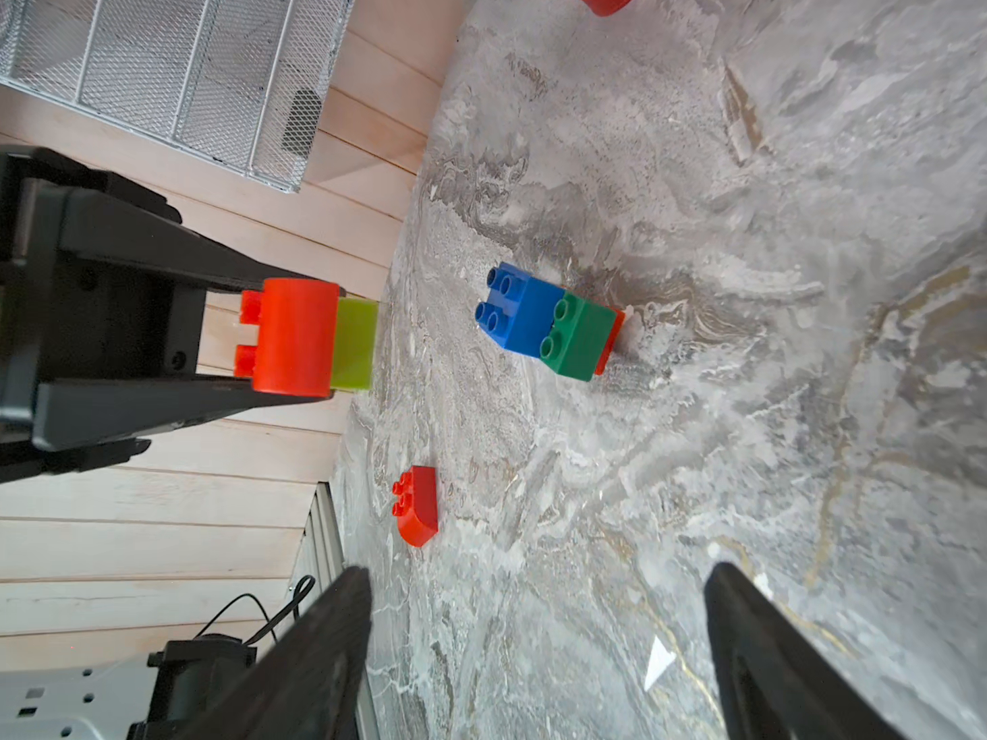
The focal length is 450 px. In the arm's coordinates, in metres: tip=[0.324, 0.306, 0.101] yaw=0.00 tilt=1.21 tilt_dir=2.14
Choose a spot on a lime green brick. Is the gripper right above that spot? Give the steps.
Lime green brick: at (358, 312)
Going straight down, the gripper lands at: (775, 585)
Offset right in the picture ≈ -0.067 m
Offset up in the picture ≈ 0.080 m
Picture right, in the arm's axes = (cos(yaw), sin(yaw)) = (cos(0.00), sin(0.00)) = (1.000, 0.000)
Picture up, in the arm's axes = (-sin(yaw), cos(yaw)) = (0.000, 1.000)
Move = offset right * picture right + offset up * picture up = -0.067 * (1.000, 0.000) + 0.080 * (0.000, 1.000) = (-0.067, 0.080) m
Target = tip + move = (0.324, 0.306) + (-0.067, 0.080) = (0.257, 0.386) m
Length of the move = sqrt((-0.067)^2 + 0.080^2) = 0.104 m
Lined up (within 0.02 m)? 0.104 >= 0.02, so no
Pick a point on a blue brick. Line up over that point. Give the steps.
Blue brick: at (515, 315)
Going straight down, the gripper lands at: (775, 585)
Offset right in the picture ≈ -0.063 m
Offset up in the picture ≈ 0.097 m
Picture right, in the arm's axes = (cos(yaw), sin(yaw)) = (cos(0.00), sin(0.00)) = (1.000, 0.000)
Picture up, in the arm's axes = (-sin(yaw), cos(yaw)) = (0.000, 1.000)
Move = offset right * picture right + offset up * picture up = -0.063 * (1.000, 0.000) + 0.097 * (0.000, 1.000) = (-0.063, 0.097) m
Target = tip + move = (0.324, 0.306) + (-0.063, 0.097) = (0.261, 0.403) m
Length of the move = sqrt((-0.063)^2 + 0.097^2) = 0.116 m
Lined up before the move (within 0.02 m)? 0.116 >= 0.02, so no
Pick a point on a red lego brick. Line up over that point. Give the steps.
Red lego brick: at (416, 486)
Going straight down, the gripper lands at: (775, 585)
Offset right in the picture ≈ -0.264 m
Offset up in the picture ≈ 0.056 m
Picture right, in the arm's axes = (cos(yaw), sin(yaw)) = (cos(0.00), sin(0.00)) = (1.000, 0.000)
Picture up, in the arm's axes = (-sin(yaw), cos(yaw)) = (0.000, 1.000)
Move = offset right * picture right + offset up * picture up = -0.264 * (1.000, 0.000) + 0.056 * (0.000, 1.000) = (-0.264, 0.056) m
Target = tip + move = (0.324, 0.306) + (-0.264, 0.056) = (0.060, 0.362) m
Length of the move = sqrt((-0.264)^2 + 0.056^2) = 0.270 m
Lined up before the move (within 0.02 m)? 0.270 >= 0.02, so no
